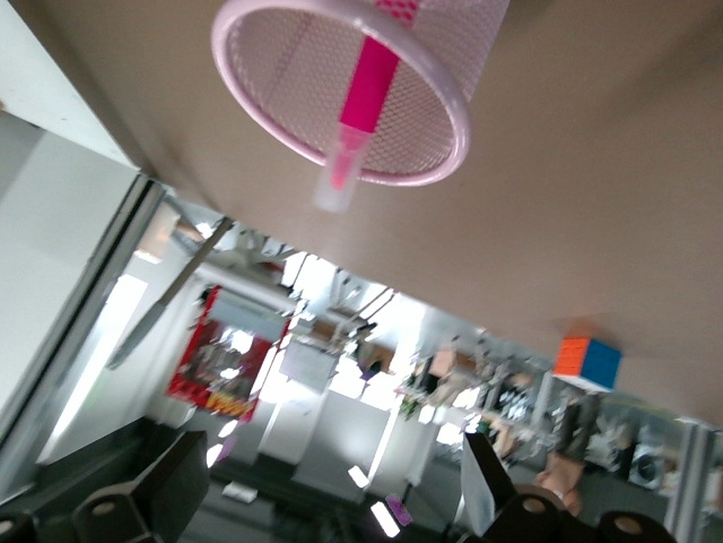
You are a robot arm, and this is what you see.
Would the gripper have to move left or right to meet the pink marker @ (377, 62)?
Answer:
Right.
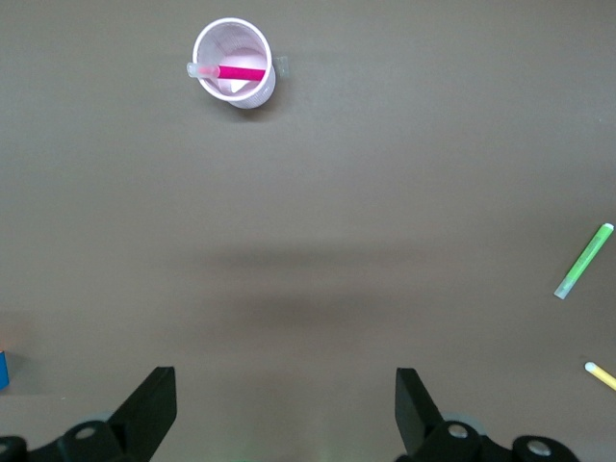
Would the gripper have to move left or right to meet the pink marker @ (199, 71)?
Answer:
Left.
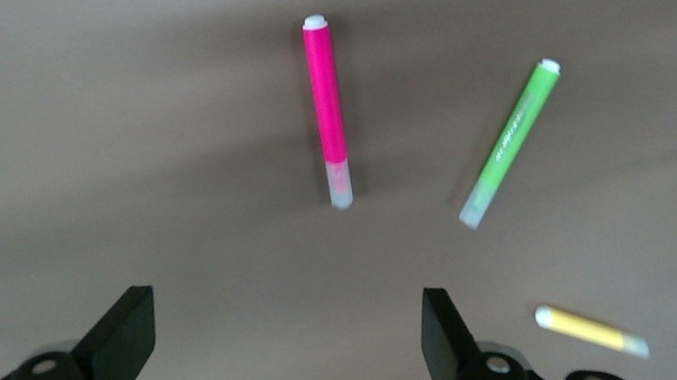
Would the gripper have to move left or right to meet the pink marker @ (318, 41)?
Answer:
Right.
